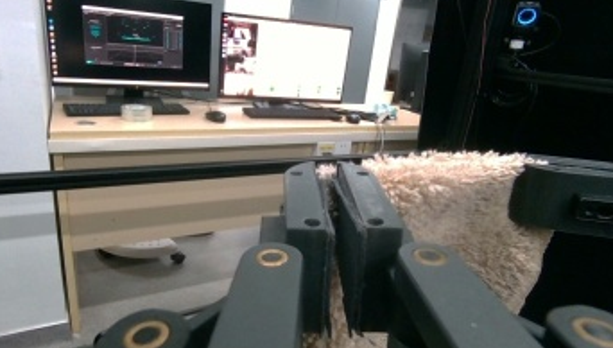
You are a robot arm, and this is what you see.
Comparing the towel near (452,201) and the spot at pixel (535,29), the smaller distance from the camera belongs to the towel near (452,201).
The spot at pixel (174,176) has a depth from the camera of 1.0 m.
The spot at pixel (397,147) lies at roughly 1.8 m from the camera.
Seen from the camera, the spot at pixel (217,269) lies at a depth of 1.8 m.
The estimated distance from the towel near (452,201) to the spot at pixel (217,269) is 1.8 m.
The straight-line distance between the spot at pixel (535,130) and the spot at pixel (397,147) is 0.5 m.
The range from the camera to the spot at pixel (535,130) is 1.4 m.
